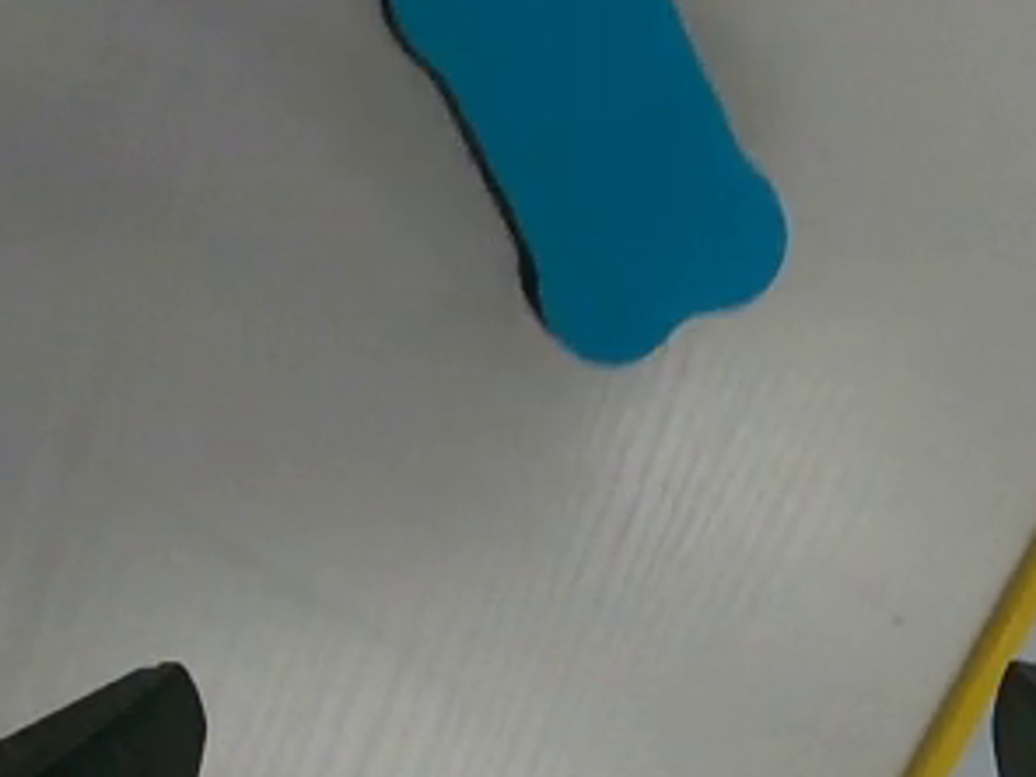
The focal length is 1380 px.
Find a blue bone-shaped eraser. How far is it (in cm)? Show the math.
Pixel: (589, 96)
Opposite edges: (475, 160), (694, 50)
Size in pixels = sqrt((694 - 475)**2 + (160 - 50)**2) = 245 px
Real size ~ 3.6 cm
Distance from the camera = focal length * real size / size in pixels = 1380 * 3.6 / 245 = 20.3 cm
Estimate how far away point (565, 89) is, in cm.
19.9
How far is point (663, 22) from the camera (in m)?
0.198
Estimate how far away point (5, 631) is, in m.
0.220
